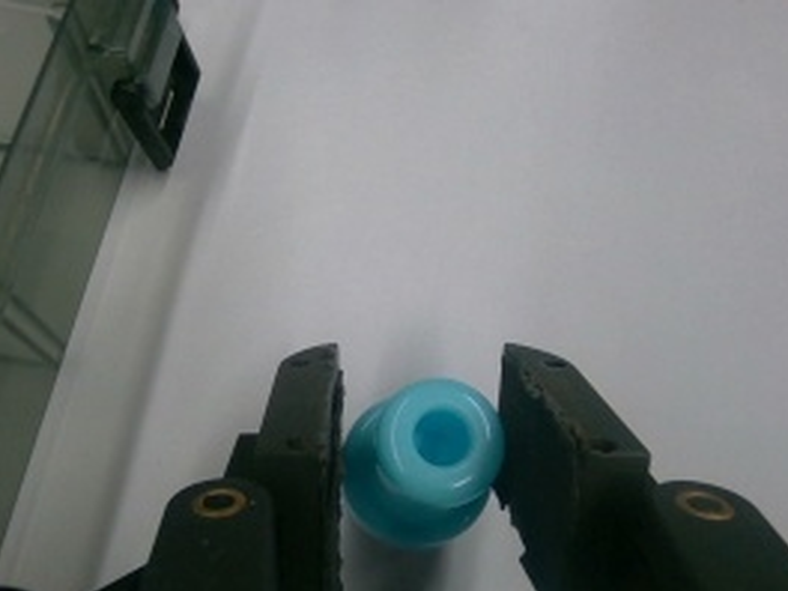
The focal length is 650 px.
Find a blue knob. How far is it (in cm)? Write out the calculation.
Location: (422, 452)
Edges: (347, 462), (499, 462)
Span in the image = 499 - 347 = 152 px
Actual span ≈ 1.9 cm
Depth = focal length · actual span / span in the image = 650 · 1.9 / 152 = 8.1 cm
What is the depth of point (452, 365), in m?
0.138
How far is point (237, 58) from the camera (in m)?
0.162
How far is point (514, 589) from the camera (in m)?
0.125
